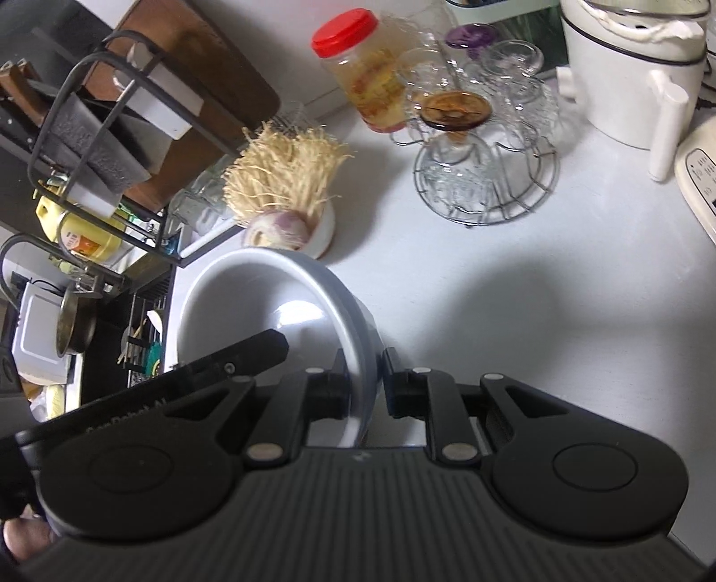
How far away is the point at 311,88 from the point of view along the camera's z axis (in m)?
0.47

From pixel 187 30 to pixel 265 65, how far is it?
139 millimetres

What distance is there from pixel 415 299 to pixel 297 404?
0.27 m

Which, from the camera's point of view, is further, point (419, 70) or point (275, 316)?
point (419, 70)

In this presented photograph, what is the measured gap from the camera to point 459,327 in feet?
0.98

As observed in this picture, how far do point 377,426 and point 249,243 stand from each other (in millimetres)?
233

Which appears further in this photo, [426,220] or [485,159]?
[426,220]

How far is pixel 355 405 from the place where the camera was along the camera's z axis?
0.11 meters

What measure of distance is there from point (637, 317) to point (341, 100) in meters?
0.52

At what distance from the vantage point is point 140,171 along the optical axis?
386mm

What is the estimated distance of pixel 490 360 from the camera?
0.27 meters

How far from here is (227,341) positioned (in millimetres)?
170

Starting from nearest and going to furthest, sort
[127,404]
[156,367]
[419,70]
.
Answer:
1. [127,404]
2. [419,70]
3. [156,367]

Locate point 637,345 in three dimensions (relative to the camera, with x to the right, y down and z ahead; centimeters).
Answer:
(23.7, 6.1, 20.9)

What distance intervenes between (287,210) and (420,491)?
34.7 cm

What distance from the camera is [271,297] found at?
171 mm

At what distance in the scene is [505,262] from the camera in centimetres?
30.0

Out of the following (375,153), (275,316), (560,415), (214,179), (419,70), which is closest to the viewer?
(560,415)

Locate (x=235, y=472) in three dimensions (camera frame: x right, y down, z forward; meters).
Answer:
(-0.023, 0.035, 0.048)

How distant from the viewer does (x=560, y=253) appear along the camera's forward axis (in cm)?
27.5

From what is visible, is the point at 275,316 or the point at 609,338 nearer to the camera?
the point at 275,316

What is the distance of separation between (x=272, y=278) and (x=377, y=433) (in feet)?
0.69

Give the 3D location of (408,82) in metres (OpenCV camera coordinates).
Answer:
(0.044, -0.186, 0.279)
